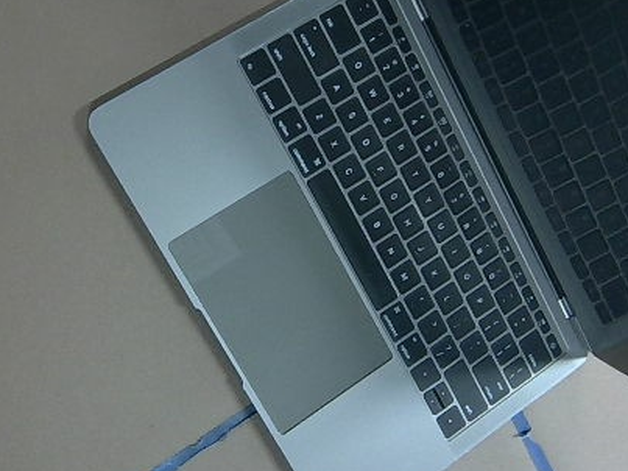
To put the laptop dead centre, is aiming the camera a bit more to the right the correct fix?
yes

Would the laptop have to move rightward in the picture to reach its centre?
no

